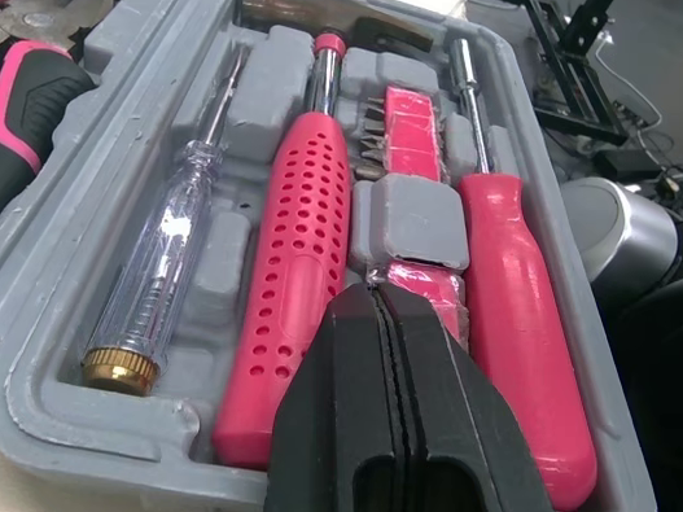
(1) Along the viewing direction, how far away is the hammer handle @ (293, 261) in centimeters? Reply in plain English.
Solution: 10.9 cm or so.
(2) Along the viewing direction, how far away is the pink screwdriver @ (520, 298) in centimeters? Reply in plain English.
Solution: 11.6 cm or so.
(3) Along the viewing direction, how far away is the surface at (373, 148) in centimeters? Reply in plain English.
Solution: 15.0 cm or so.
